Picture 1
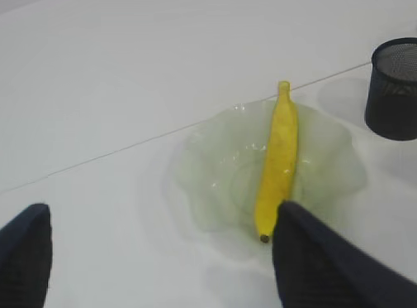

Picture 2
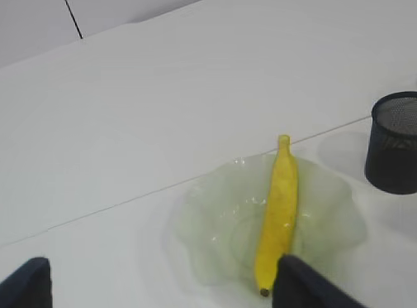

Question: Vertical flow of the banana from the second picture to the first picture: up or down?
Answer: up

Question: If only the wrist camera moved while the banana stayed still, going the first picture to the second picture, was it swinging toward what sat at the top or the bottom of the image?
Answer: the top

